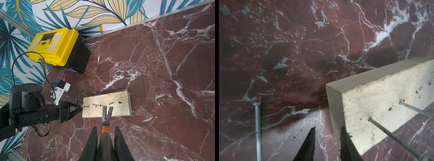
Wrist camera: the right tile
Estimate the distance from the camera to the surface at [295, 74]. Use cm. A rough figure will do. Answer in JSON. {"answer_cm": 10}
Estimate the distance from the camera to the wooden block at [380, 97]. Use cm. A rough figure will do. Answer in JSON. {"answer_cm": 10}
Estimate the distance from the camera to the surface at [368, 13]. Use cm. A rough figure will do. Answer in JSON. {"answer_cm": 13}
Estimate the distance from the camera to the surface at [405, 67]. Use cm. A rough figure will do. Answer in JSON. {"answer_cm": 12}
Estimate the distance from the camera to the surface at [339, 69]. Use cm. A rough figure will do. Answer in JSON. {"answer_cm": 12}
